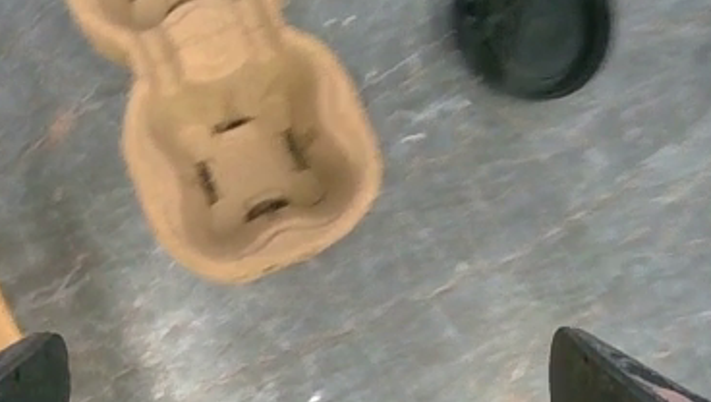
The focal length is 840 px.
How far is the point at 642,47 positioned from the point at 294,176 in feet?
0.712

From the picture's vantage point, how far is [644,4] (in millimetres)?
486

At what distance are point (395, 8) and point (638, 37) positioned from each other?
13.9cm

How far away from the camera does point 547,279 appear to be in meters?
0.461

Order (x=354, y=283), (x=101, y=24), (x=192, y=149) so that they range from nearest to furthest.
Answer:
(x=101, y=24) → (x=192, y=149) → (x=354, y=283)

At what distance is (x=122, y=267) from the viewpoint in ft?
1.448

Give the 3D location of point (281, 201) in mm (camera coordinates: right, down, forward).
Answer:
(-38, 1, 414)

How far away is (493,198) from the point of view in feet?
1.523

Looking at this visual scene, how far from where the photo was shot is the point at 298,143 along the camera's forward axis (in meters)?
0.412

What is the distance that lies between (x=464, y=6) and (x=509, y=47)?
3.3cm

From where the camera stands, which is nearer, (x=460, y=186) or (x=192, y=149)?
(x=192, y=149)

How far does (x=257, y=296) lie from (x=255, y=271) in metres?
0.083

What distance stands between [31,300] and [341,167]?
0.609ft

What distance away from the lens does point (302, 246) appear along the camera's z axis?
36.6cm

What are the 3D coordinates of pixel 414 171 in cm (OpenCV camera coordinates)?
(3.1, -1.6, 46.2)

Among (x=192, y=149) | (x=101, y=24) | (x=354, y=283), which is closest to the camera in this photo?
(x=101, y=24)

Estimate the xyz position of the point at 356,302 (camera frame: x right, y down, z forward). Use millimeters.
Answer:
(0, 55, 450)

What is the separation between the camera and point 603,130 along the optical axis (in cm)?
47.5

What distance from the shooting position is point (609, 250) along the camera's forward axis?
1.530 feet

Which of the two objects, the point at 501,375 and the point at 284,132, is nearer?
the point at 284,132

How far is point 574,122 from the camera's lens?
47.4cm

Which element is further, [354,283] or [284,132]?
[354,283]

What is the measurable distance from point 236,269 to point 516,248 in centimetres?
17.2
